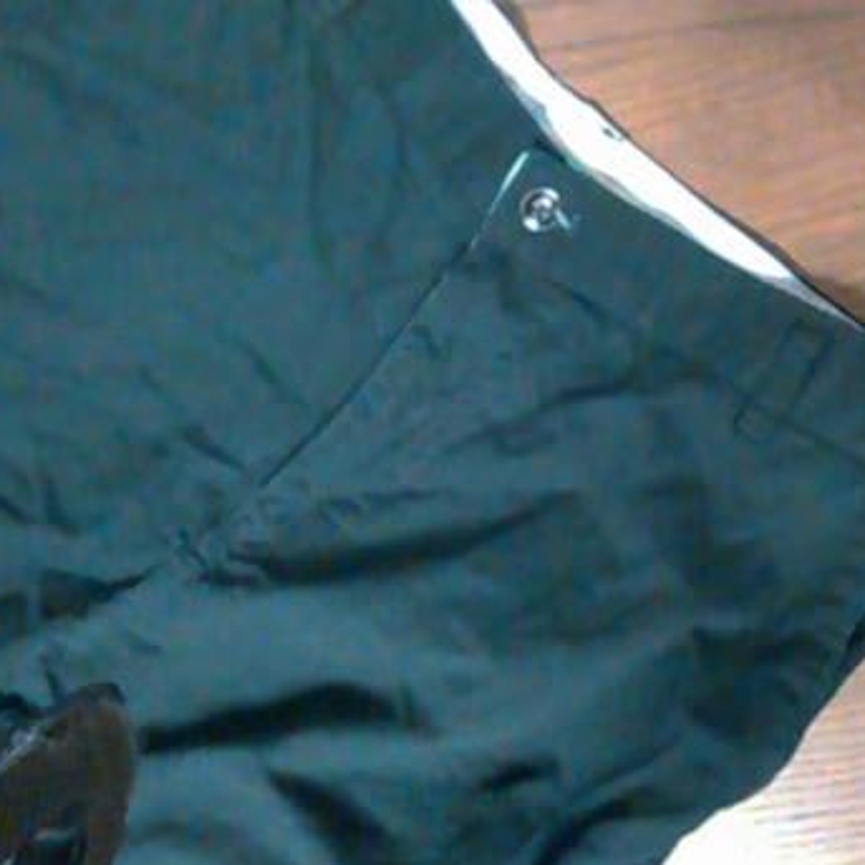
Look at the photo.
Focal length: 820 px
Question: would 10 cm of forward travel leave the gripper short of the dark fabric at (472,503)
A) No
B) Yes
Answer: B) Yes

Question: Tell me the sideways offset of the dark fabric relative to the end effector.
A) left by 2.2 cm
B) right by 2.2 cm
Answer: A) left by 2.2 cm

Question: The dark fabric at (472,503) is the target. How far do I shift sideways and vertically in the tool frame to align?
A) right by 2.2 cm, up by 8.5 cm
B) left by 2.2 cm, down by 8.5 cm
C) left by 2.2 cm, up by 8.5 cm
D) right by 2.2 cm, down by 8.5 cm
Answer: B) left by 2.2 cm, down by 8.5 cm

